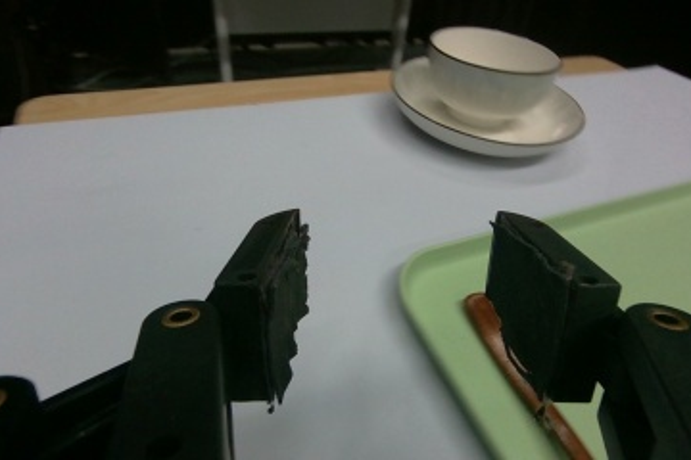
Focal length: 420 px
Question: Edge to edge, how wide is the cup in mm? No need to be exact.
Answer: 97

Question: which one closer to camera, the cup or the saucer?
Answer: cup

